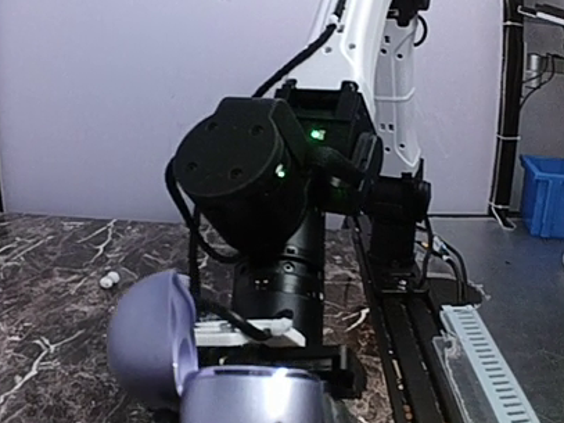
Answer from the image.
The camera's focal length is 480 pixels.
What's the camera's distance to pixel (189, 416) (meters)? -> 0.078m
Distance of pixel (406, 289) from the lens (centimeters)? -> 57.2cm
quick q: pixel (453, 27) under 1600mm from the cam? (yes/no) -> yes
